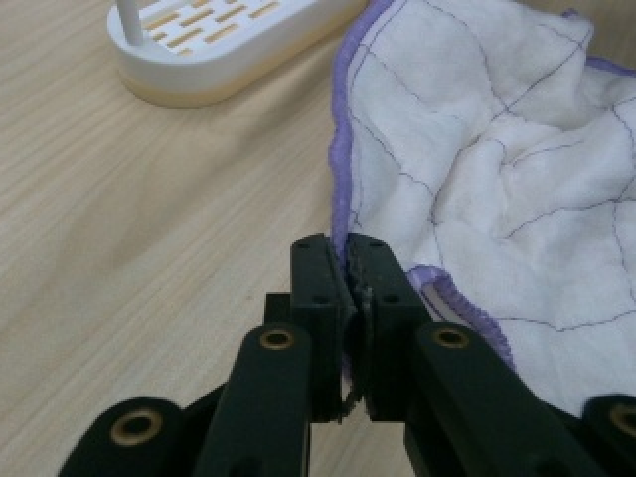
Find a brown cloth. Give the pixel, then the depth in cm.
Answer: No brown cloth in this image.
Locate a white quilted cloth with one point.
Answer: (x=539, y=167)
